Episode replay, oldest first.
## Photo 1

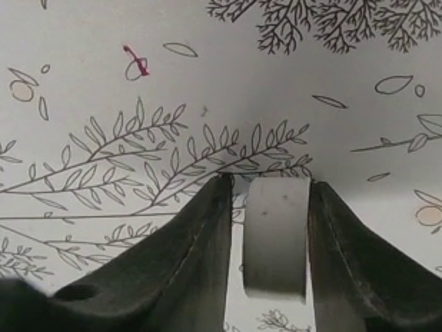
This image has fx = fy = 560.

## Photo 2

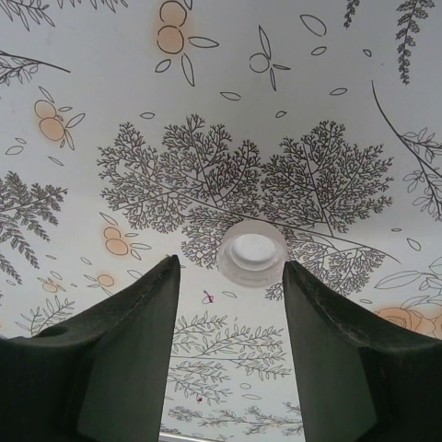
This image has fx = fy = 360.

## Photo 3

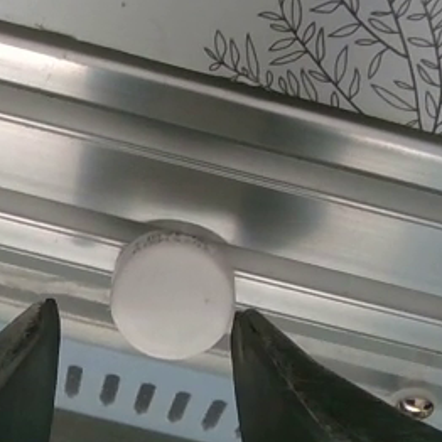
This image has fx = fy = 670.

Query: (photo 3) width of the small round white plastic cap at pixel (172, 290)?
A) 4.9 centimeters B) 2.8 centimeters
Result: B
